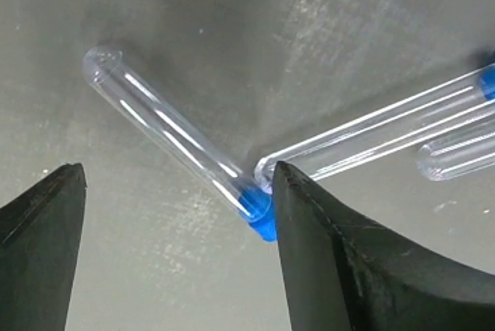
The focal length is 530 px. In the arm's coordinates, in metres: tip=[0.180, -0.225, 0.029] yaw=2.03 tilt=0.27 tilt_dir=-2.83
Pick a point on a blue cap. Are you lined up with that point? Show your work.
Blue cap: pixel (256, 201)
Spot straight below the gripper: (174, 136)
Gap right in the picture ≈ 0.026 m
Gap up in the picture ≈ -0.022 m
Picture right, in the arm's axes = (cos(yaw), sin(yaw)) = (cos(2.03), sin(2.03)) = (-0.443, 0.896)
Picture up, in the arm's axes = (-sin(yaw), cos(yaw)) = (-0.896, -0.443)
Move = gap right × picture right + gap up × picture up = 0.026 × (-0.443, 0.896) + (-0.022) × (-0.896, -0.443) = (0.008, 0.033) m
Target = tip + move = (0.180, -0.225) + (0.008, 0.033) = (0.188, -0.192) m
Distance to move = √(0.008² + 0.033²) = 0.034 m
Lined up (within 0.02 m)? 0.034 ≥ 0.02, so no
